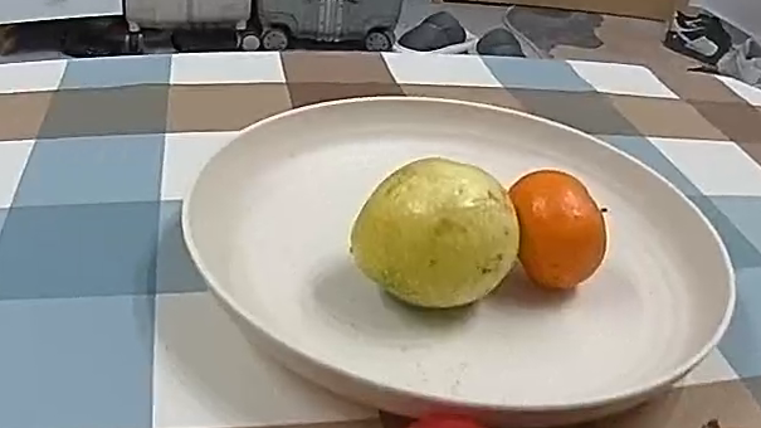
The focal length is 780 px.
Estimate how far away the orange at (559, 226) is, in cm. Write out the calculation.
True size ≈ 4.2 cm
Edges: (551, 170), (570, 290)
Apparent size = √((570 − 551)² + (290 − 170)²) = 121 px
Distance = focal length × true size / apparent size = 780 × 4.2 / 121 = 27.1 cm
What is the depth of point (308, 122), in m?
0.327
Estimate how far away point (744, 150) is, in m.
0.430
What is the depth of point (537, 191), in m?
0.261
